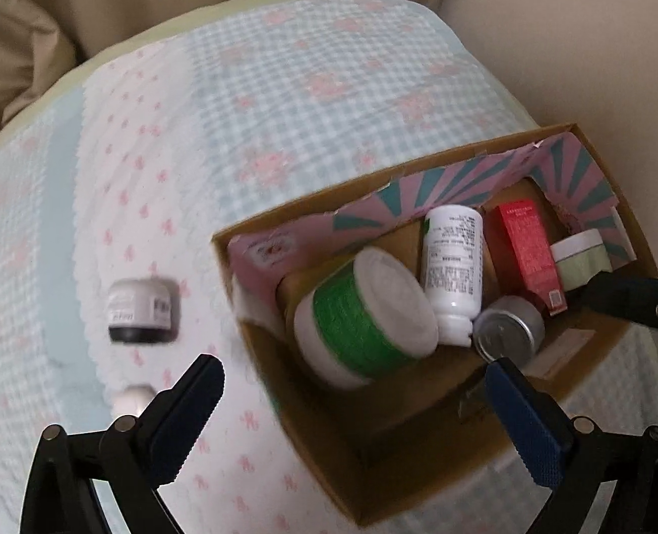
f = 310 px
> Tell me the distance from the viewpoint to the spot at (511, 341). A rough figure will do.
19 cm
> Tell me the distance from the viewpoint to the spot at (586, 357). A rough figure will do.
15 cm
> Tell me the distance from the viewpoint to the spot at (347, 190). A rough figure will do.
17 cm
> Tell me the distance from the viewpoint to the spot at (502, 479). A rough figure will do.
19 cm
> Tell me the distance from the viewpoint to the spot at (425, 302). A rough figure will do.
18 cm
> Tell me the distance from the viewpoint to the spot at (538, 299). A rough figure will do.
21 cm
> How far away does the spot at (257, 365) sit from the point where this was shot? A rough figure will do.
14 cm
